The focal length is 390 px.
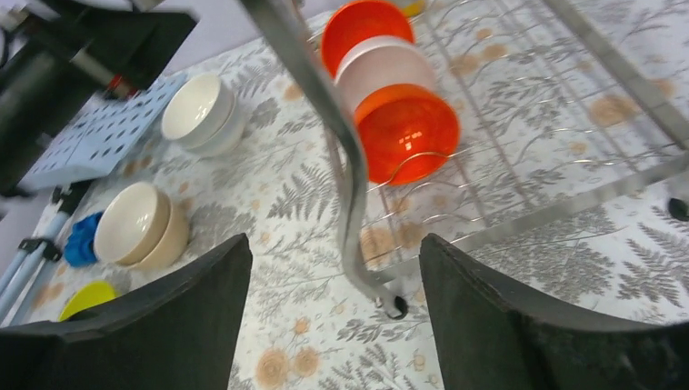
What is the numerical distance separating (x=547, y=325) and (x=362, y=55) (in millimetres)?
362

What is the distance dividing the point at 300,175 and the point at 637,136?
37.8 cm

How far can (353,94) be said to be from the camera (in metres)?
0.40

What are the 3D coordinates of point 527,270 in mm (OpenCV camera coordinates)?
(168, 69, 363)

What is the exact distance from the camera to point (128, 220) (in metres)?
0.55

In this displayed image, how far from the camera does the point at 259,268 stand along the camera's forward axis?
492 mm

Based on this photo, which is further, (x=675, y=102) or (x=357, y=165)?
(x=675, y=102)

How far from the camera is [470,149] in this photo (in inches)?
17.59

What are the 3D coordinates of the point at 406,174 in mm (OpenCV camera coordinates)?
(65, -22, 418)

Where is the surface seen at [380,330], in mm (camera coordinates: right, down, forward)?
(35, 135, 393)

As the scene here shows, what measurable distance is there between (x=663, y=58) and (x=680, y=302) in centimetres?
25.1

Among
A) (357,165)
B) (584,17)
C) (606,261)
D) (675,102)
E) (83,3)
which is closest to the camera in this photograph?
(357,165)

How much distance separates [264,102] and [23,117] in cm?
38.9

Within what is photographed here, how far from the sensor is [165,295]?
3.38 inches

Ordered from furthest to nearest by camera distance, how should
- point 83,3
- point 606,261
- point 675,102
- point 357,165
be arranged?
point 675,102
point 606,261
point 83,3
point 357,165

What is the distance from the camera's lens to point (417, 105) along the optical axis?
1.194ft

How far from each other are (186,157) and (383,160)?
1.330 ft

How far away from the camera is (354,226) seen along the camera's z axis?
0.749ft

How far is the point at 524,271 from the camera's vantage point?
363mm

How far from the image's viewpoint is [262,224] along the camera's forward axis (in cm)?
52.5

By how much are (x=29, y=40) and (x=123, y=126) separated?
1.496ft

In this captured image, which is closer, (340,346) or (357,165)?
(357,165)

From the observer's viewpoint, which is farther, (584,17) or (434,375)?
(584,17)
